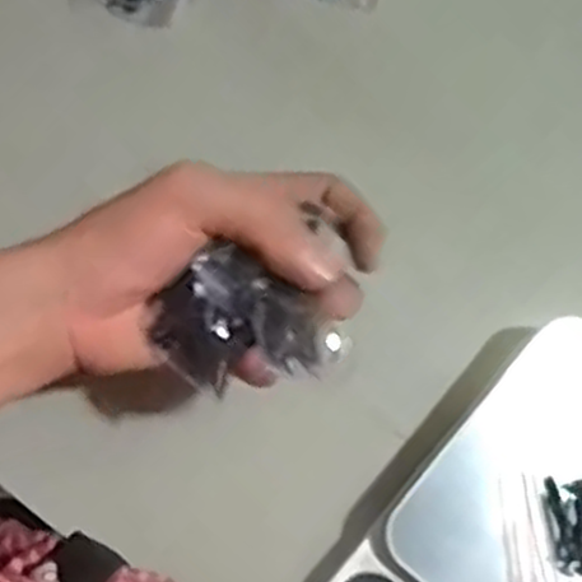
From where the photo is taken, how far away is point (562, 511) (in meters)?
0.430

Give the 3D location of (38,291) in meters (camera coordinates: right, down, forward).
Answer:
(-0.094, 0.000, 0.365)

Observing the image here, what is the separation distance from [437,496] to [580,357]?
0.089 meters

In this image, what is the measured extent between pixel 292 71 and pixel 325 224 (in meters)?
0.156

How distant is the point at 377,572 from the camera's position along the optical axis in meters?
0.437

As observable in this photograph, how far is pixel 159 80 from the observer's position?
1.728ft

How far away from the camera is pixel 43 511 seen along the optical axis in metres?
0.468

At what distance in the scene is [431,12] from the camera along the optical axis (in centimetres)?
52.8

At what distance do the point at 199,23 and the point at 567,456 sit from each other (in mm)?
286

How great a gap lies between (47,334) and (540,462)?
21.9 centimetres

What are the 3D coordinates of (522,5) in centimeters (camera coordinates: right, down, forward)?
(11.8, -14.5, 53.2)

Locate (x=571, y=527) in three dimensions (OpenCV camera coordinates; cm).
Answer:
(12.1, 10.3, 42.7)

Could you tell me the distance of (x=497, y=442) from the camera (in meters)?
0.439

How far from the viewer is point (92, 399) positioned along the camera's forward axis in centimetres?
47.4

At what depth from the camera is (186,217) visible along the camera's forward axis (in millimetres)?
363

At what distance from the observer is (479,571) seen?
42.9 cm

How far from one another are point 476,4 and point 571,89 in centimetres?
6.5
